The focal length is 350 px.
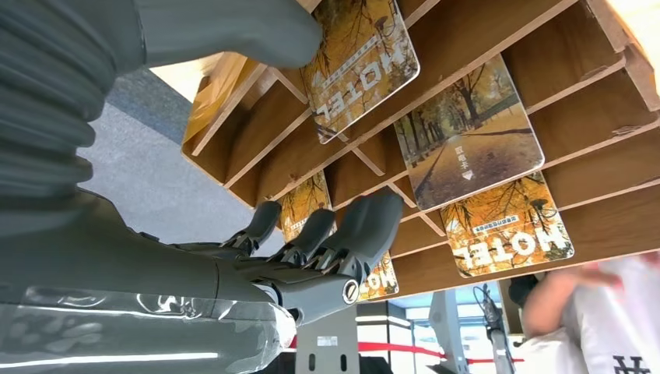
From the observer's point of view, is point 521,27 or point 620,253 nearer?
point 521,27

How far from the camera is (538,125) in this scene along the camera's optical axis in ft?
0.485

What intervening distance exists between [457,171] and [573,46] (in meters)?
0.060

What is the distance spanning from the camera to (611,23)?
10.9cm

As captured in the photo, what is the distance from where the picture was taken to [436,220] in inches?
7.47

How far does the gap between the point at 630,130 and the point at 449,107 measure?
6.4 centimetres

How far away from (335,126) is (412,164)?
4.4 cm

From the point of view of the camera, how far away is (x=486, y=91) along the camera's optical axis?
14.0 cm

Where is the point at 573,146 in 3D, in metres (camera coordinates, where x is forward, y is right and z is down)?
(0.137, 0.096, -0.016)

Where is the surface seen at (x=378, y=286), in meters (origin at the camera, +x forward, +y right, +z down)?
(0.233, 0.033, 0.067)

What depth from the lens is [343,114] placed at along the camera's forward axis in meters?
0.141

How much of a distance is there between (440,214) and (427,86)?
3.17 inches

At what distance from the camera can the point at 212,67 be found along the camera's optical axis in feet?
0.821

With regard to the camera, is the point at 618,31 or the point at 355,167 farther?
the point at 355,167

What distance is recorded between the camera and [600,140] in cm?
13.0

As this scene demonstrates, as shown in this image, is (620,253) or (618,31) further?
(620,253)

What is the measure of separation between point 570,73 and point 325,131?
0.303ft

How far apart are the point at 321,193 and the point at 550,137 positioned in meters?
0.117

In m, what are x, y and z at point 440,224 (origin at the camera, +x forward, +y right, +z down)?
(0.191, 0.060, 0.021)

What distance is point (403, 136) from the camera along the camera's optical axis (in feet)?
0.555

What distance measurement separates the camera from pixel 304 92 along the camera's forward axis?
15.6 cm
